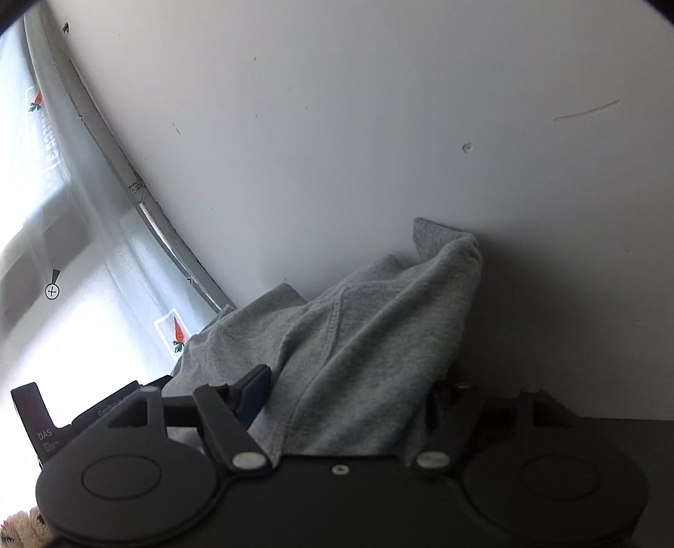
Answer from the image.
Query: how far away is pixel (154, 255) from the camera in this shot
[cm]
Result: 44.9
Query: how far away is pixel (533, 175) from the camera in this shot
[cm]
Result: 12.2
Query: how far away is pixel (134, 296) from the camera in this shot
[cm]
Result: 42.9
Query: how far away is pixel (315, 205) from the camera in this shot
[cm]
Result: 23.2
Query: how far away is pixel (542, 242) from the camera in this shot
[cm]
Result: 14.3
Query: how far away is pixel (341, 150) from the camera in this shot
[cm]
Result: 18.0
